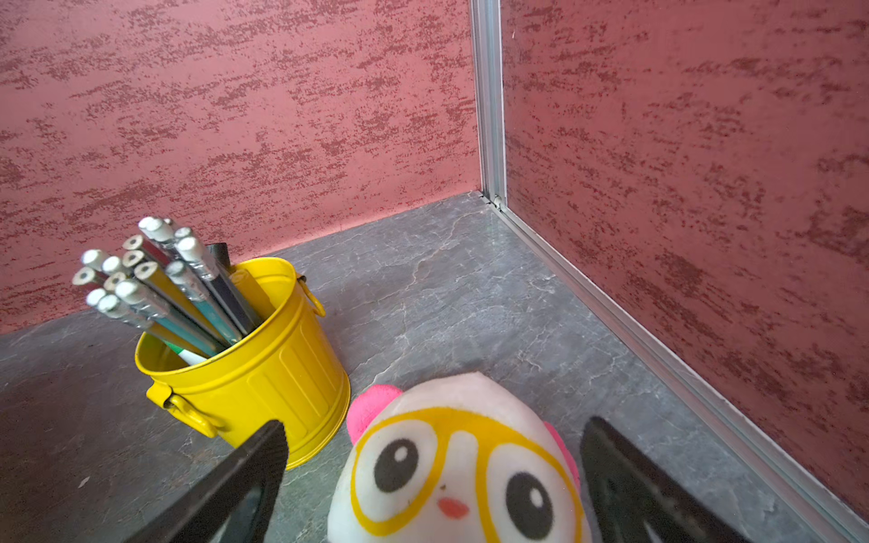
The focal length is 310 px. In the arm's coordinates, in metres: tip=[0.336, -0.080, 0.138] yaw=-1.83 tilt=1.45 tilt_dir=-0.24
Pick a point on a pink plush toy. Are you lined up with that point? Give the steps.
Pink plush toy: at (460, 470)
Going straight down, the gripper lands at: (448, 502)
Gap right in the picture ≈ 0.005 m
Gap up in the picture ≈ 0.011 m
Picture right, in the arm's axes = (cos(yaw), sin(yaw)) = (cos(-1.83), sin(-1.83)) = (-0.256, -0.967)
Picture up, in the arm's axes = (-sin(yaw), cos(yaw)) = (0.967, -0.256)
Move = gap right × picture right + gap up × picture up = 0.005 × (-0.256, -0.967) + 0.011 × (0.967, -0.256) = (0.009, -0.008) m
Goal = tip + move = (0.336, -0.080) + (0.009, -0.008) = (0.345, -0.088) m
Distance to move = √(0.009² + (-0.008)²) = 0.012 m
Lined up (within 0.02 m)? 0.012 < 0.02, so yes
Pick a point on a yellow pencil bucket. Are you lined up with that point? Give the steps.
Yellow pencil bucket: at (263, 375)
Going straight down, the gripper lands at: (448, 502)
Gap right in the picture ≈ -0.103 m
Gap up in the picture ≈ 0.066 m
Picture right, in the arm's axes = (cos(yaw), sin(yaw)) = (cos(-1.83), sin(-1.83)) = (-0.256, -0.967)
Picture up, in the arm's axes = (-sin(yaw), cos(yaw)) = (0.967, -0.256)
Move = gap right × picture right + gap up × picture up = -0.103 × (-0.256, -0.967) + 0.066 × (0.967, -0.256) = (0.090, 0.083) m
Goal = tip + move = (0.336, -0.080) + (0.090, 0.083) = (0.426, 0.003) m
Distance to move = √(0.090² + 0.083²) = 0.122 m
Lined up (within 0.02 m)? 0.122 ≥ 0.02, so no
